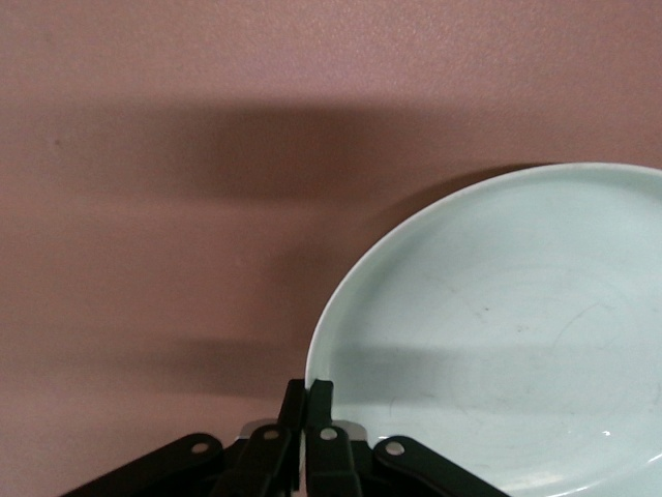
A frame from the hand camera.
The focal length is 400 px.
**Question:** Has the spot at column 150, row 459 got more than 7 cm of space between it and the camera? (yes/no)
**Answer:** Yes

**Question:** How big is the depth gap between the spot at column 484, row 468 and the spot at column 485, row 166, in centimeters? Use a full sentence.
**Answer:** In this image, the spot at column 484, row 468 is behind the spot at column 485, row 166 by roughly 3.5 cm.

**Question:** Which is closer to where the photo was taken from, the spot at column 130, row 451 or the spot at column 153, row 285? Use a full sentence.
**Answer:** Comparing the spot at column 130, row 451 with the spot at column 153, row 285, the nearer to the camera is the spot at column 153, row 285.

**Question:** Under 7 cm from the camera, the small round pale mint-green plate at column 497, row 343? (yes/no)
**Answer:** No

